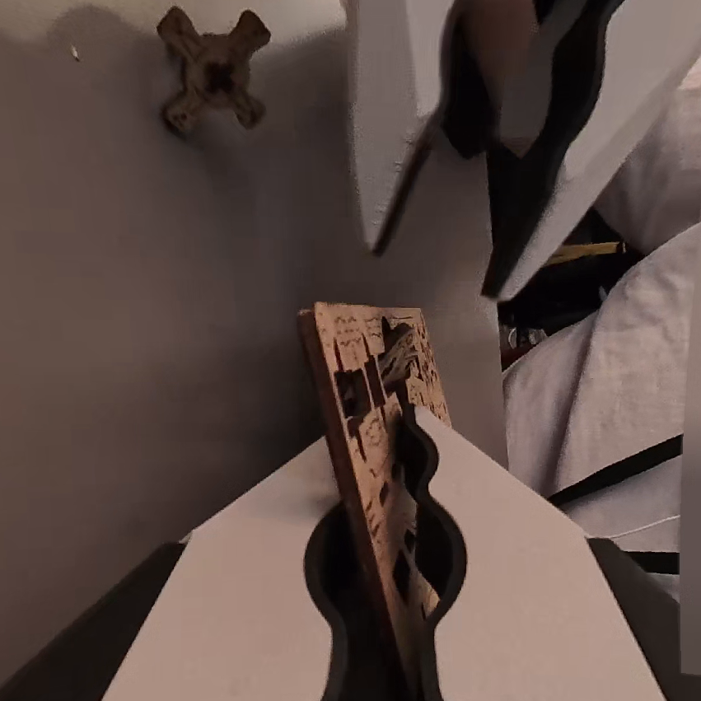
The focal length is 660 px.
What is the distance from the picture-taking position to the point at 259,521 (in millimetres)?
97

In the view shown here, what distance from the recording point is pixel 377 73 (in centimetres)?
12.7

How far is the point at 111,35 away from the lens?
0.16m

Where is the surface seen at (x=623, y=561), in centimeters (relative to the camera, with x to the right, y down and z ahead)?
(3.8, 3.0, 8.5)

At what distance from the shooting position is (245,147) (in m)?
0.20

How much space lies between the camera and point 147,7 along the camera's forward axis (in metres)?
0.17

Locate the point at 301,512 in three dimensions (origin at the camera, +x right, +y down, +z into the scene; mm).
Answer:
(-7, 26, 99)

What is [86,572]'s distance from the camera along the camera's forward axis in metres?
0.11

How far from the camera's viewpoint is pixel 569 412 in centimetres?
37.4

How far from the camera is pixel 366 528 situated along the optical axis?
3.79 inches

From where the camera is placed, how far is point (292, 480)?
107mm
